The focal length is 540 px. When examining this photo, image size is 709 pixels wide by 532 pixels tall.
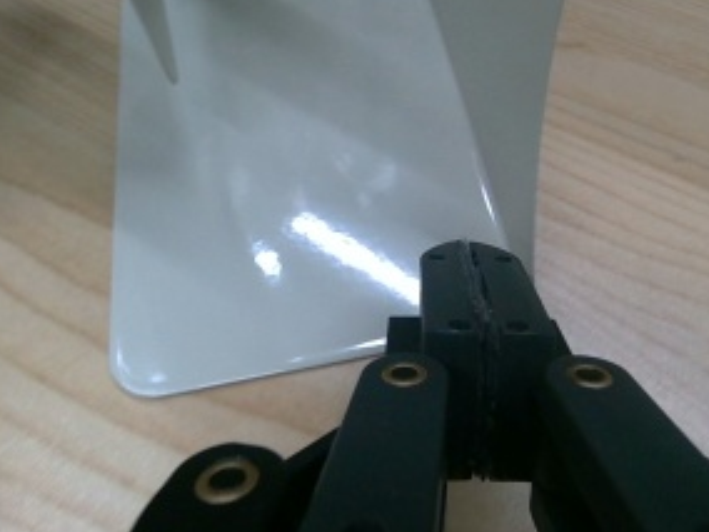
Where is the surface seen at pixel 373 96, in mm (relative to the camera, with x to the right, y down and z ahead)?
(5, -43, 137)

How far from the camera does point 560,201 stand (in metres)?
0.12

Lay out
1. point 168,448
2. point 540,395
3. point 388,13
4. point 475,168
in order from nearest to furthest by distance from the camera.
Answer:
point 540,395, point 168,448, point 475,168, point 388,13

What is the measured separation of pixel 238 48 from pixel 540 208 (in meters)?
0.09

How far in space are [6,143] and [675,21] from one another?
180 mm

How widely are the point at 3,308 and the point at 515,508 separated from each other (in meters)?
0.11

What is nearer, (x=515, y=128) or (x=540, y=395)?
(x=540, y=395)

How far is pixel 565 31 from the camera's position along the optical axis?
145 millimetres

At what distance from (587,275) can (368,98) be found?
0.07m

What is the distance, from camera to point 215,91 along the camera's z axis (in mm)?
146

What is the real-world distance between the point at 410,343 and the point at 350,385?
30 mm

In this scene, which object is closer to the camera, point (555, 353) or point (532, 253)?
point (555, 353)

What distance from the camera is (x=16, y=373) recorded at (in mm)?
117

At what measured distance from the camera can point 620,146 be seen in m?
0.13

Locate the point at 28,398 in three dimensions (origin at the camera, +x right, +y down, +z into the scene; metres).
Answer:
(-0.063, 0.026, 0.114)

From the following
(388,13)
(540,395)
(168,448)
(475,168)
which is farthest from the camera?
(388,13)

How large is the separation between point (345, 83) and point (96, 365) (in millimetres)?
86

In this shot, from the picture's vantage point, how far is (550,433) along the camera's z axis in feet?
0.21

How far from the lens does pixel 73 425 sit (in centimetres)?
11.0

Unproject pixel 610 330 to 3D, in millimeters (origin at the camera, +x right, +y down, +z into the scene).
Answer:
(53, 13, 107)

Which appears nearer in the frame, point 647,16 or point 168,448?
point 168,448

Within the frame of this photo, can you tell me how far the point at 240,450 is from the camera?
0.06 metres

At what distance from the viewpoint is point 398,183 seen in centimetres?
12.9
